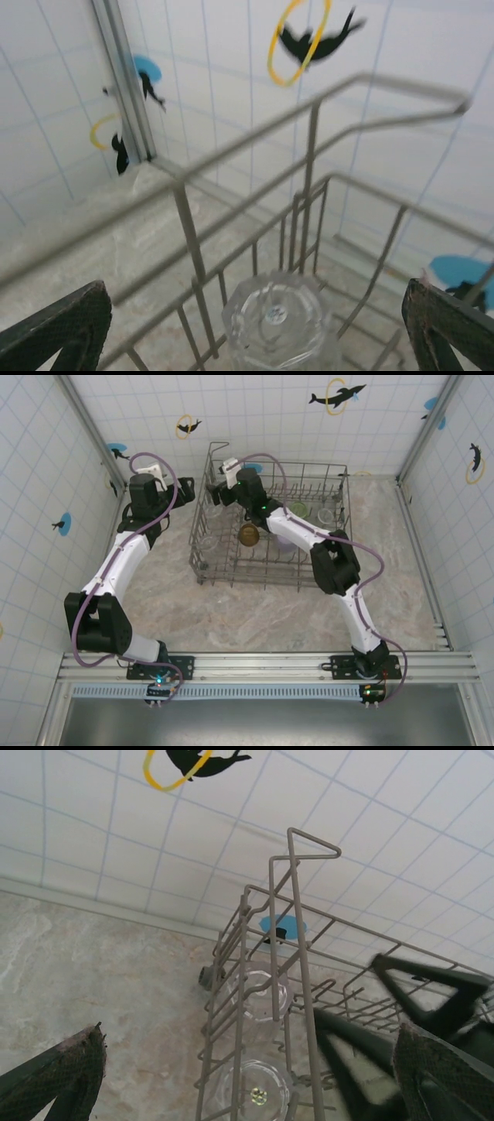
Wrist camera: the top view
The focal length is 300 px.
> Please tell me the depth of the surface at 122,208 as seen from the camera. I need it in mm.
Around 455 mm.
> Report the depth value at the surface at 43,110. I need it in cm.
Around 45.8 cm.
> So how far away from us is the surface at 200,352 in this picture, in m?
Around 0.296 m.
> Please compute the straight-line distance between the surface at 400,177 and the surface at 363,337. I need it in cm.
Around 16.7 cm.
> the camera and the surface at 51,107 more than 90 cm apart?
Nope.
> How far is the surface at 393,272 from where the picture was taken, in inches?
Around 14.7 in.
